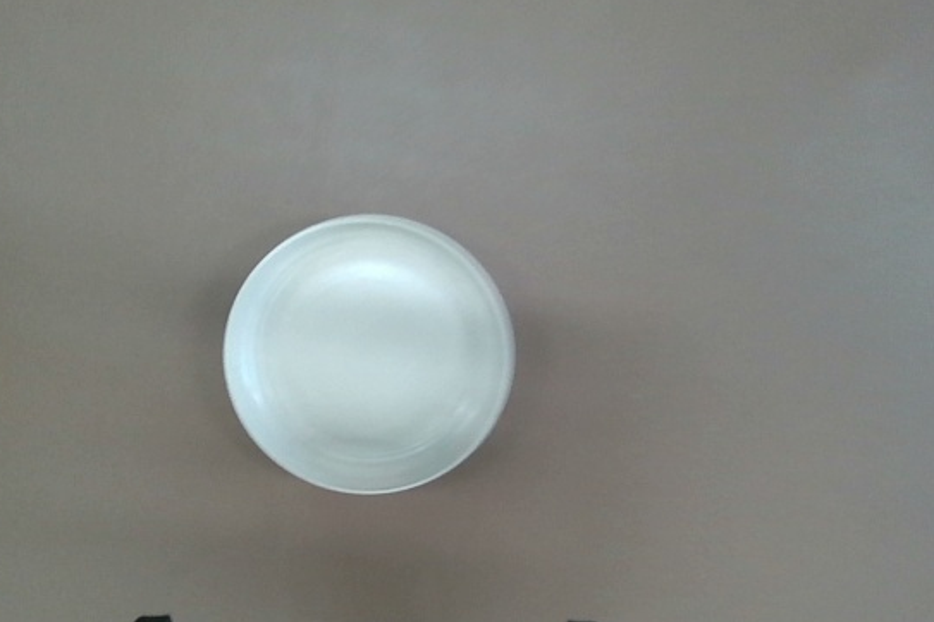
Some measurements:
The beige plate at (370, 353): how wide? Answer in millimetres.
201
